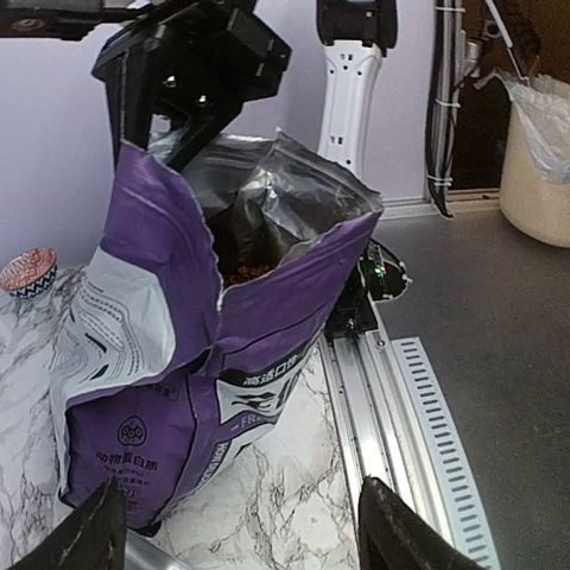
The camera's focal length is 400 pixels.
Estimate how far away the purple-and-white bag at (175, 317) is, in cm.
22.8
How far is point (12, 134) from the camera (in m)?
0.602
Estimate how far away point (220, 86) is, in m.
0.193
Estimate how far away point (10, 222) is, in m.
0.716
